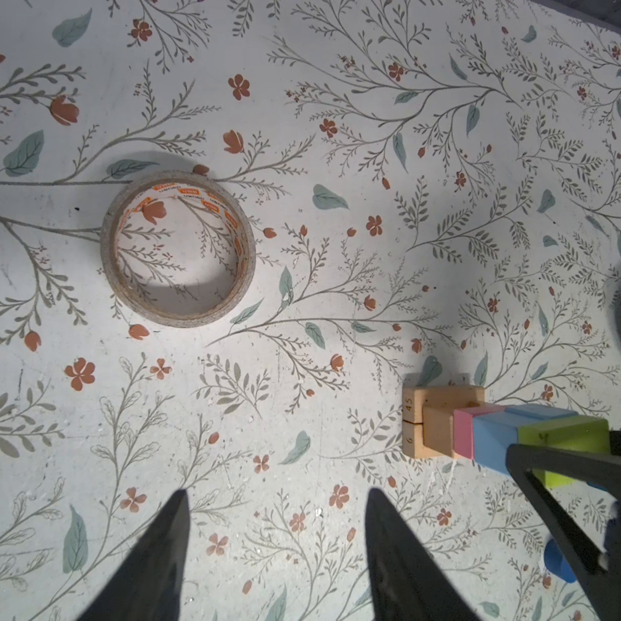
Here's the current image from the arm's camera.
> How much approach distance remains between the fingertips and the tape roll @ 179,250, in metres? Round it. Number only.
0.17
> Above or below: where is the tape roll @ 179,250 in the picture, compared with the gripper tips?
above
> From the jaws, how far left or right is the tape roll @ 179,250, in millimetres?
left by 62
